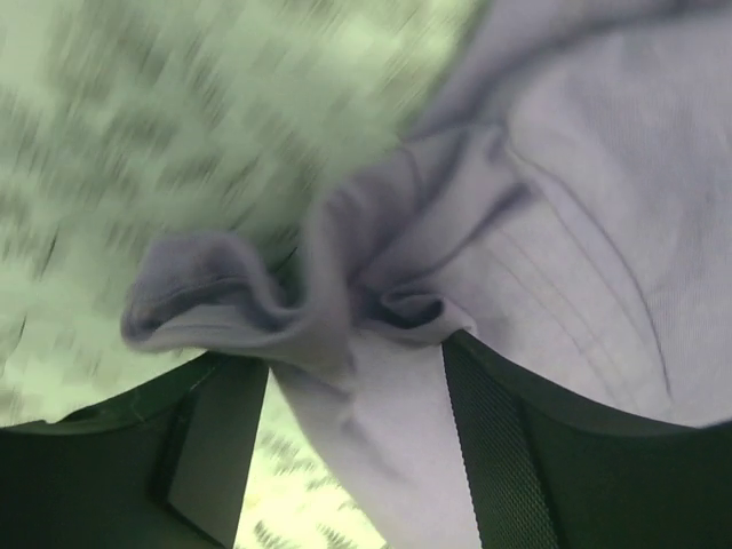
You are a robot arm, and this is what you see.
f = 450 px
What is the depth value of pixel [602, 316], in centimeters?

16.2 cm

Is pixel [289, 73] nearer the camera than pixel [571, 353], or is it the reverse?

Pixel [289, 73]

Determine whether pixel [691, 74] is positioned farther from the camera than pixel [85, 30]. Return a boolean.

True

